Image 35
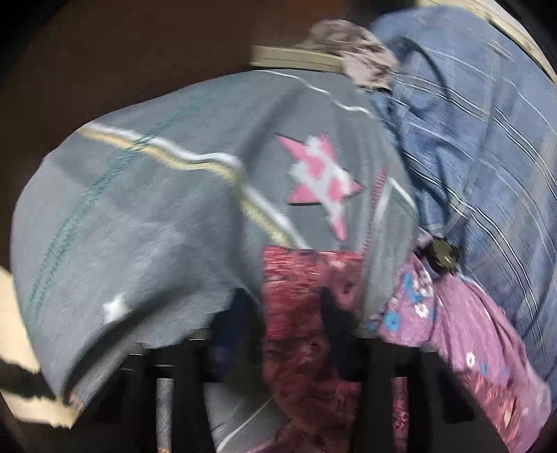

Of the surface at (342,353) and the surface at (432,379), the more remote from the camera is the surface at (342,353).
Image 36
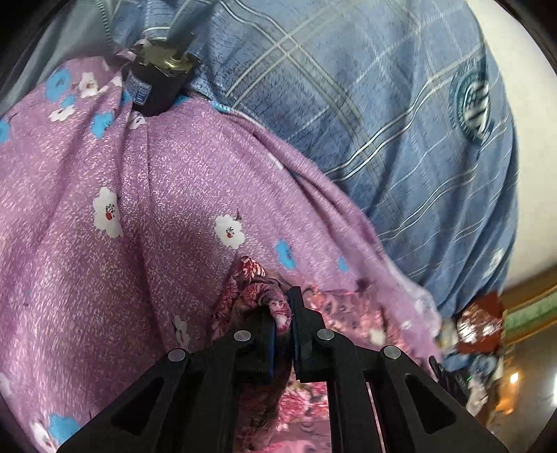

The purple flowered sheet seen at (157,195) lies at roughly 11 centimeters from the camera.
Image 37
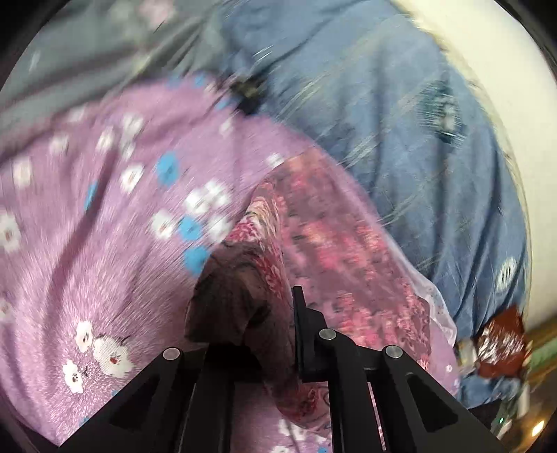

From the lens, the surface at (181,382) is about 6 centimeters away.
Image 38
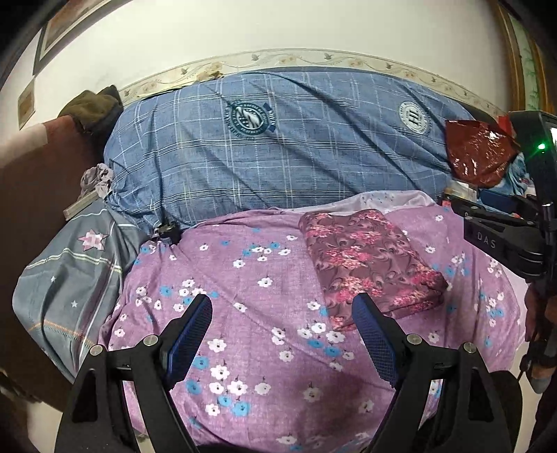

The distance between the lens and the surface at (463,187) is 53 centimeters.
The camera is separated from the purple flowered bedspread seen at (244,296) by 37 centimeters.
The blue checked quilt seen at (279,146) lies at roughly 57 centimeters from the camera.
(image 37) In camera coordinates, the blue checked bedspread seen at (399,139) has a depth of 27 centimeters.
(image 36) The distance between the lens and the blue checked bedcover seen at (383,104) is 18 centimeters.
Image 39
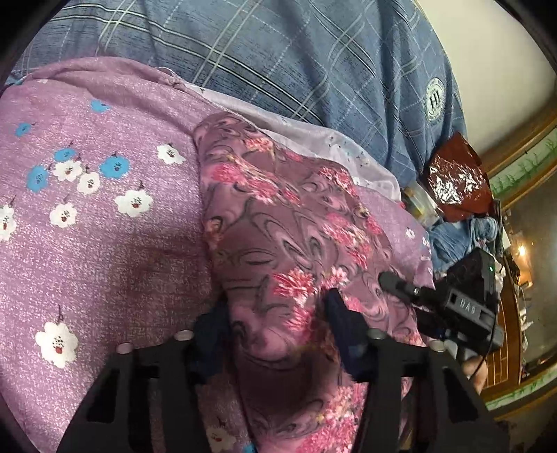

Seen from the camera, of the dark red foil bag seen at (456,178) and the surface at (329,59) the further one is the dark red foil bag seen at (456,178).
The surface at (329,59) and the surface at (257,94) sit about 12 centimeters from each other.
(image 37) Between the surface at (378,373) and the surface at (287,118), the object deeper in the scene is the surface at (287,118).
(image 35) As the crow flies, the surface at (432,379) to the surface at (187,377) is 8 centimeters.
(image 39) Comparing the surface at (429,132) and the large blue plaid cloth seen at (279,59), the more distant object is the surface at (429,132).
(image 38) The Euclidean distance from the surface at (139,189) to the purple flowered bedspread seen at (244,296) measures 49 centimeters.
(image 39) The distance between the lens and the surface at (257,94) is 25 centimeters.
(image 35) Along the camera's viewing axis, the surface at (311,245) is 15 centimeters out.
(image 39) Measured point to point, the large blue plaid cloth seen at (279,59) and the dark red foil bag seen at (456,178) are 55 centimeters apart.
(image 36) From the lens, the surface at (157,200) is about 11 centimeters away.
